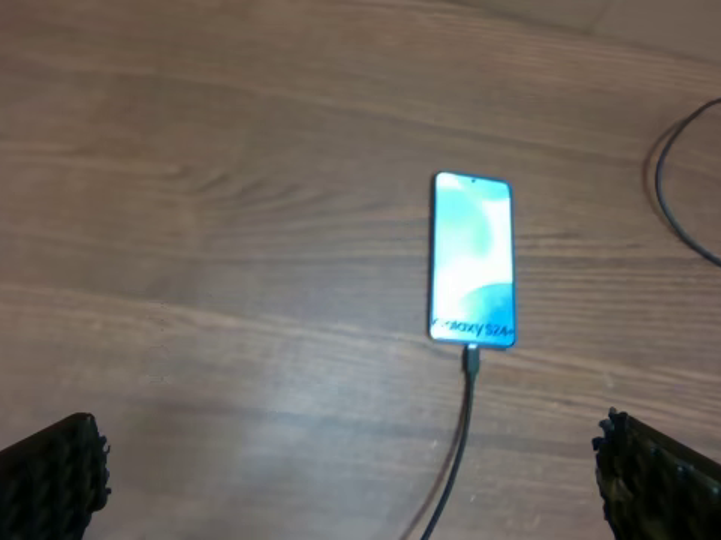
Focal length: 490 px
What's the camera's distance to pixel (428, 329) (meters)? 0.410 meters
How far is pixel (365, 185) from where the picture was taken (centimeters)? 44.4 centimeters
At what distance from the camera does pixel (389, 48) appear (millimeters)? 501 millimeters
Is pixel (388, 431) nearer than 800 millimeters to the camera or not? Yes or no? Yes
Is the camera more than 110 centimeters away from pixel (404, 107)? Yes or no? No
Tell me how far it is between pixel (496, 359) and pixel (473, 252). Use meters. 0.094 meters
